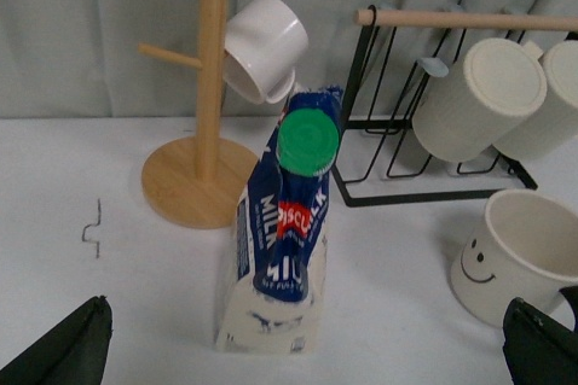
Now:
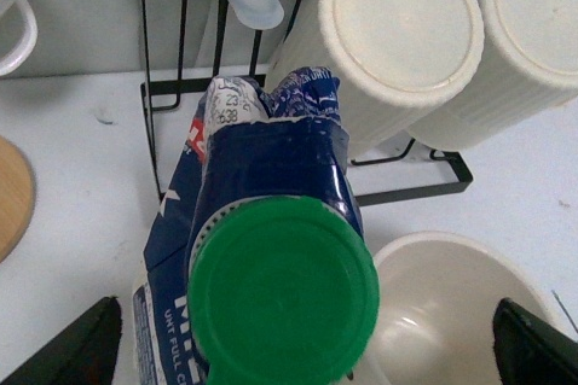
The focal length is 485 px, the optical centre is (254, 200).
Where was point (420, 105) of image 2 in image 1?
[515, 116]
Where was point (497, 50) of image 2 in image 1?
[554, 92]
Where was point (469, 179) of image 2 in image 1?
[535, 187]
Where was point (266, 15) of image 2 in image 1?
[439, 70]
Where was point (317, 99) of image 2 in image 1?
moved
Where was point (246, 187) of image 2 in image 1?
moved
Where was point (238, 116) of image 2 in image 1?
moved
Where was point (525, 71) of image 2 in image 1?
[570, 103]
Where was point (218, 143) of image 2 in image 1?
moved
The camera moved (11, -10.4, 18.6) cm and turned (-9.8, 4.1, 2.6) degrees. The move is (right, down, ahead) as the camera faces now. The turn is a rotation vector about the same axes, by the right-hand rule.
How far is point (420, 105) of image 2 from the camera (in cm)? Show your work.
Match in image 1: (515, 116)
Lens distortion: small
Without the rotation = (515, 116) rotated by (9.8, -4.1, -2.6) degrees = (477, 20)
Shift in y = 20 - 105 = -85 px
Pixels from centre = 20 - 200 = -180 px
Depth = (focal length × move down - pixels from centre × move ahead) / shift = (485 × (-10.4) - (-180) × 18.6) / (-85) = (-5044 - (-3348)) / (-85) = -1696 / (-85) = 20.0 cm
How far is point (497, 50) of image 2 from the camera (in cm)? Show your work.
Match in image 1: (554, 92)
Lens distortion: small
Without the rotation = (554, 92) rotated by (9.8, -4.1, -2.6) degrees = (516, -6)
Shift in y = -6 - 50 = -56 px
Pixels from centre = -6 - 200 = -206 px
Depth = (focal length × move down - pixels from centre × move ahead) / shift = (485 × (-10.4) - (-206) × 18.6) / (-56) = (-5044 - (-3831.6)) / (-56) = -1212.4 / (-56) = 21.7 cm
